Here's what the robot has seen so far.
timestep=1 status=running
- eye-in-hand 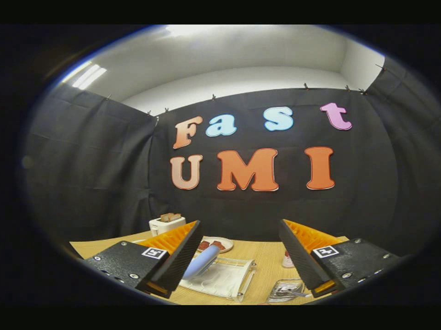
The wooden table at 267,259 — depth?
481 millimeters or so.
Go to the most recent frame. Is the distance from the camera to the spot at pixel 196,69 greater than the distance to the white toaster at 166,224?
yes
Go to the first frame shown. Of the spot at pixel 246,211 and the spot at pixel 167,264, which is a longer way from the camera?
The spot at pixel 246,211.
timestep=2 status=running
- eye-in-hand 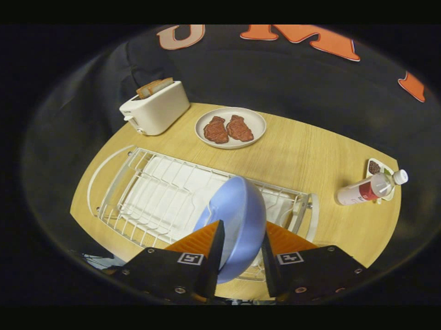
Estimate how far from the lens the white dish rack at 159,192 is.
Its depth is about 336 millimeters.
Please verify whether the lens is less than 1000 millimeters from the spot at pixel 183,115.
yes
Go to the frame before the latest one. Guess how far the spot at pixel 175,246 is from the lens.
95 millimeters or so.
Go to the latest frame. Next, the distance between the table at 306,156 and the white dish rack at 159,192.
Somewhere around 375 millimeters.
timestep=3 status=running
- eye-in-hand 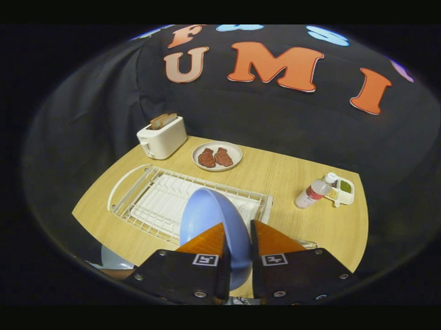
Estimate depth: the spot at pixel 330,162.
I'd estimate 574 millimeters.
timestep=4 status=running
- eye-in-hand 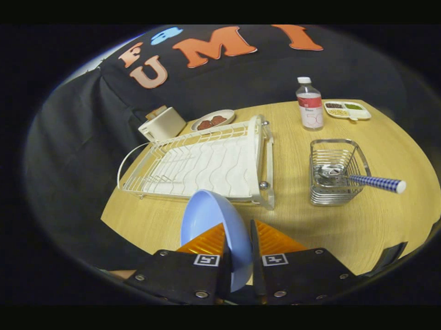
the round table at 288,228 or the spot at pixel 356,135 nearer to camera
The round table at 288,228 is closer.
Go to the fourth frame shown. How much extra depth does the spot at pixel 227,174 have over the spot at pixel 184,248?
By about 265 millimeters.
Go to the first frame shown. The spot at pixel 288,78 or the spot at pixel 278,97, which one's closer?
The spot at pixel 278,97 is in front.
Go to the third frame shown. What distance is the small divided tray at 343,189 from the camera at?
416 millimeters.
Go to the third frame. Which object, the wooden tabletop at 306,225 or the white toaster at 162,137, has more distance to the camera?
That's the white toaster.
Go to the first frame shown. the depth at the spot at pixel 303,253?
It's about 70 millimeters away.
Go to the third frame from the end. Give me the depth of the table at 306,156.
That's 333 millimeters.
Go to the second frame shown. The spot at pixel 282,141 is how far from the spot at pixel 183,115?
I get 318 millimeters.
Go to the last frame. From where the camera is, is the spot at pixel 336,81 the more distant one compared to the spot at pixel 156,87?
no
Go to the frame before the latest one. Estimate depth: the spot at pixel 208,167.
Somewhere near 532 millimeters.
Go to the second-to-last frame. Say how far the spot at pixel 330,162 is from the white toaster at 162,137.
Roughly 737 millimeters in a straight line.
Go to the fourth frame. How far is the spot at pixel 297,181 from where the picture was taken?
Roughly 271 millimeters.
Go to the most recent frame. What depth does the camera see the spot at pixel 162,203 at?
394 millimeters.
